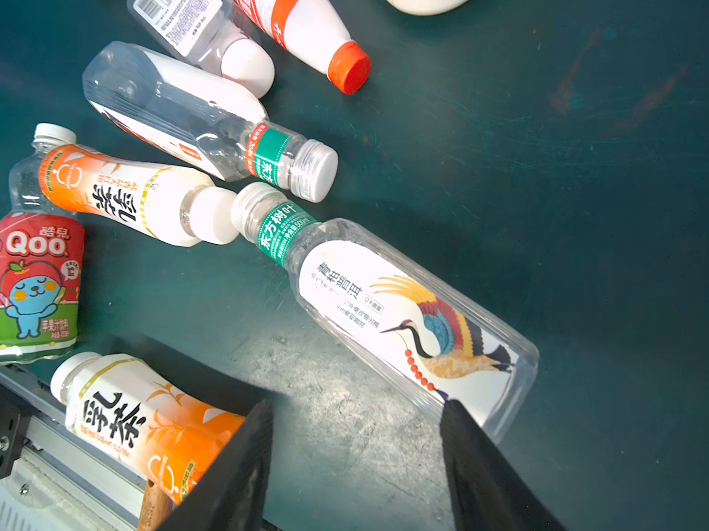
(1) Depth reading at the spot at (406, 21)?
Solution: about 0.232 m
(2) Any idea how far the spot at (623, 323) is from the spot at (477, 427)?
Solution: about 0.163 m
(3) Is the camera closer to the spot at (477, 427) than to the spot at (141, 277)? Write 1 for yes and 0 for no.
Solution: 1
(4) Please report the distance between the lens and the spot at (664, 230).
Solution: about 0.180 m
(5) distance from camera to the spot at (623, 323)?
Solution: about 0.185 m
(6) Say how far the spot at (406, 21) is from the spot at (633, 397).
Solution: about 0.282 m
(7) what is distance between the spot at (141, 277) and the spot at (664, 230)
Solution: about 0.407 m
(8) Work out how far the spot at (482, 39) is from the camera's viewpoint.
Solution: about 0.215 m
